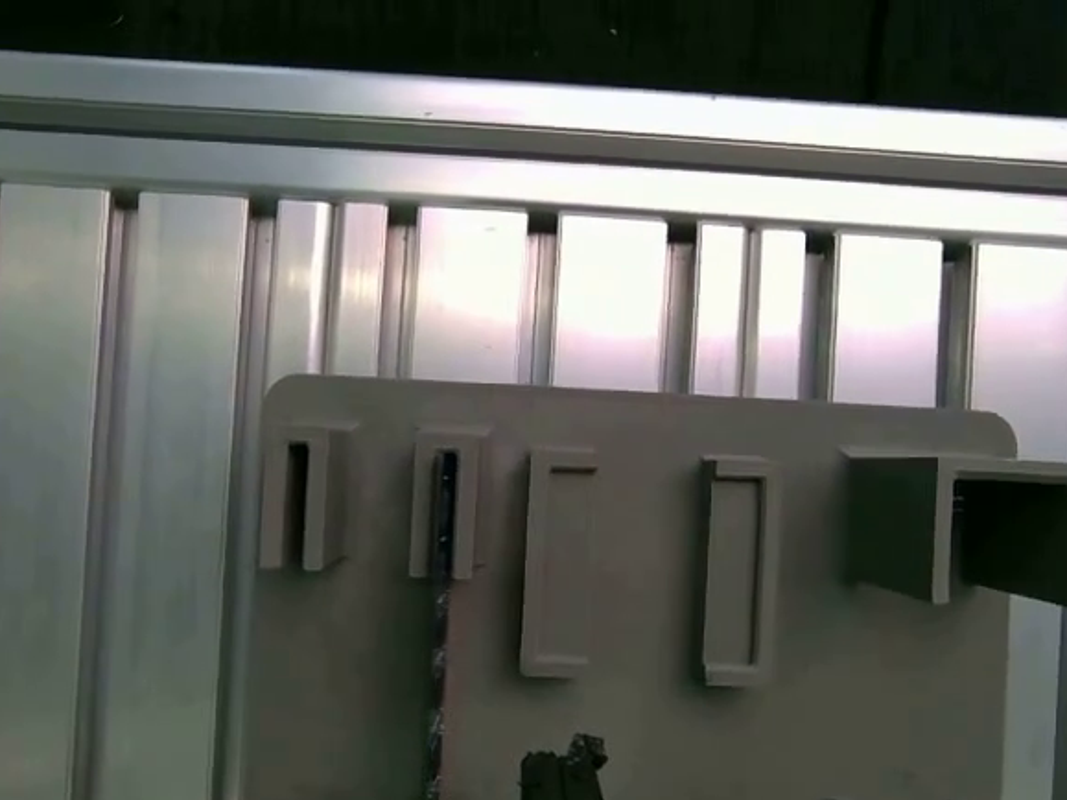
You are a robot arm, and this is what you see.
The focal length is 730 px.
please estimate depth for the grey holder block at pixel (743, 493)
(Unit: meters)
0.190

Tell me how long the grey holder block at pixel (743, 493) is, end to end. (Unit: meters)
0.057

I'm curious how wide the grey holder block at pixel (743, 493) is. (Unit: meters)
0.018

